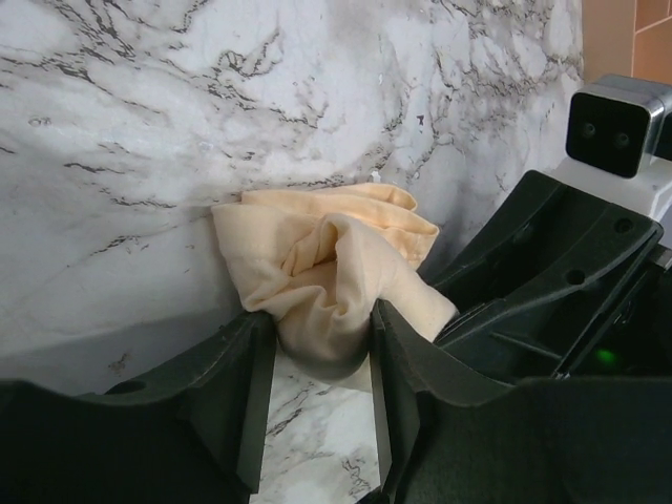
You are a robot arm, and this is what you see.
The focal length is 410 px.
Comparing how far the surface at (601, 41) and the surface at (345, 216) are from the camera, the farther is the surface at (601, 41).
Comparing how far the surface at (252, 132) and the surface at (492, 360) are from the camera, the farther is the surface at (492, 360).
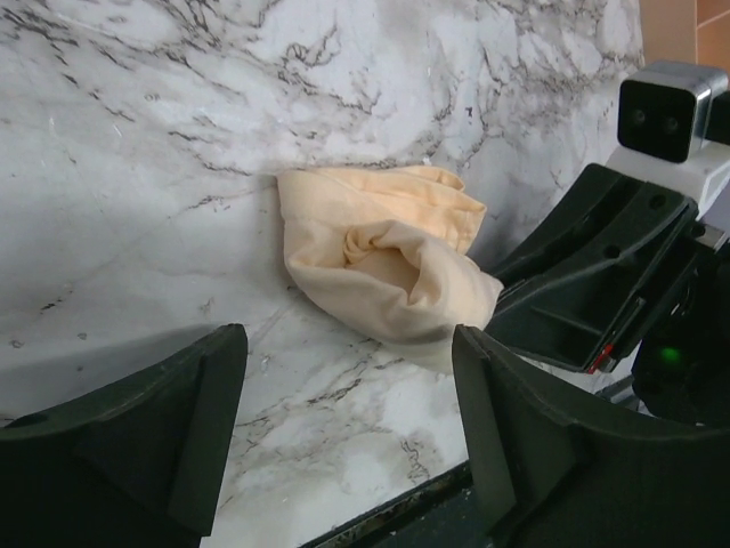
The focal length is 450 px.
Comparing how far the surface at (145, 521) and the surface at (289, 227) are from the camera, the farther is the surface at (289, 227).
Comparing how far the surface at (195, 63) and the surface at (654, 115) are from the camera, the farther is the surface at (654, 115).
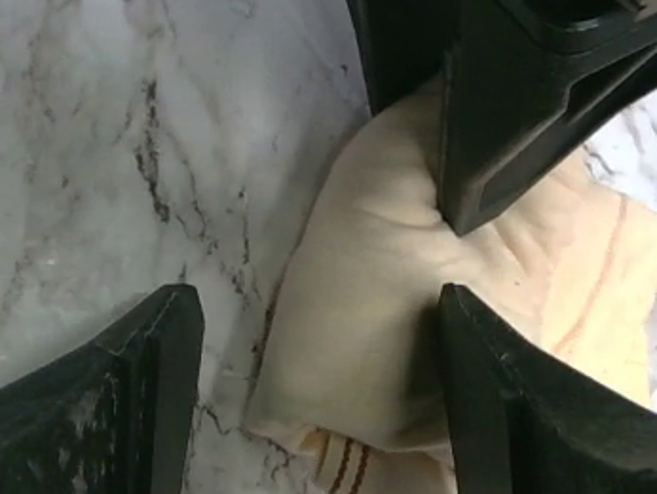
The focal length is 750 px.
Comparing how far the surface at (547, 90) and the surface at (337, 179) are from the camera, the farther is the surface at (337, 179).
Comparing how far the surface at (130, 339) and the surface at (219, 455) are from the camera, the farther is the surface at (219, 455).
